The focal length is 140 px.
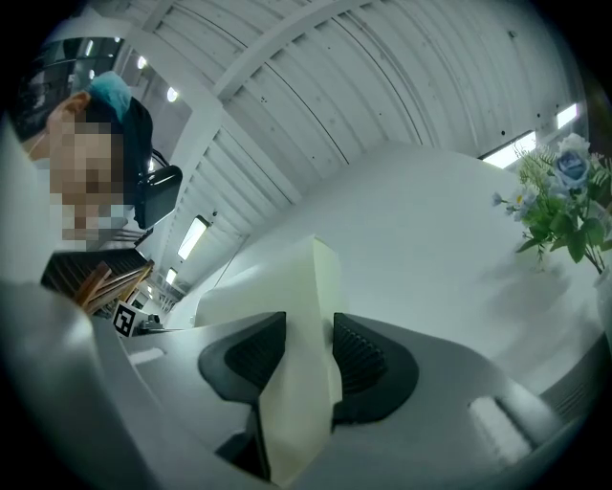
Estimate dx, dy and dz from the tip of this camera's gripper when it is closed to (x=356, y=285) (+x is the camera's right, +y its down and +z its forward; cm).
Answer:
(12.2, 5.6, 23.3)

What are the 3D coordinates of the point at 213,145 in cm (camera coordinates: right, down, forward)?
(-108.6, -108.3, 127.3)

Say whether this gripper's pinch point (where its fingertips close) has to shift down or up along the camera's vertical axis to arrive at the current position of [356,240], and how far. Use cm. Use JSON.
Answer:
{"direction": "up", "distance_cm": 5.7}

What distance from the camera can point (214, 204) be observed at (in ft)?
5.681

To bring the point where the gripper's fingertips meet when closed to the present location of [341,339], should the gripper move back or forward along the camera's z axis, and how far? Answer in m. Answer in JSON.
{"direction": "back", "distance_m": 0.022}

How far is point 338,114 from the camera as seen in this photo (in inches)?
39.87

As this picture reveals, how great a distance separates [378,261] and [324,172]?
126.3 cm

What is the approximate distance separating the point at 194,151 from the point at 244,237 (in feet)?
4.253

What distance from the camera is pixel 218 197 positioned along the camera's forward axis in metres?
1.670

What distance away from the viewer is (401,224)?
14.72 inches

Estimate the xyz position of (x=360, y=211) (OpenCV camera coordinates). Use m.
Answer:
(0.206, -0.122, 0.566)

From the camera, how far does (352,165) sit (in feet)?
3.806

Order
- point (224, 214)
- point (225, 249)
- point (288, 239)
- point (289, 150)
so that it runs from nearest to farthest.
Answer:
point (288, 239) → point (289, 150) → point (224, 214) → point (225, 249)

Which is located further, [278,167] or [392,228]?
[278,167]

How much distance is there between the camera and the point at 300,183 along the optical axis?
54.96 inches

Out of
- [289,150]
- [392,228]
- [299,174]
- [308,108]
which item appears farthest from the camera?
[299,174]

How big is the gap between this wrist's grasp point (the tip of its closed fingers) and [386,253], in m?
0.315

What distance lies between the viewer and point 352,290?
33.7 centimetres

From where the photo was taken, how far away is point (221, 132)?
118.0 centimetres

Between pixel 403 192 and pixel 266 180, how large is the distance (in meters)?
1.393

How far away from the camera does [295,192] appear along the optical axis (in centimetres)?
130.4

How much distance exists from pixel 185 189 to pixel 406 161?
8.210 feet

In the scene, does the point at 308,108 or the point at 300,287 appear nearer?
the point at 300,287

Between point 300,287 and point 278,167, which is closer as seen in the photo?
point 300,287

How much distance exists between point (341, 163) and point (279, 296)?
1.461 m

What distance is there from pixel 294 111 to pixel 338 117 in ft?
1.333

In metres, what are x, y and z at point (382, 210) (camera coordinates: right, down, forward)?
(0.260, -0.113, 0.475)
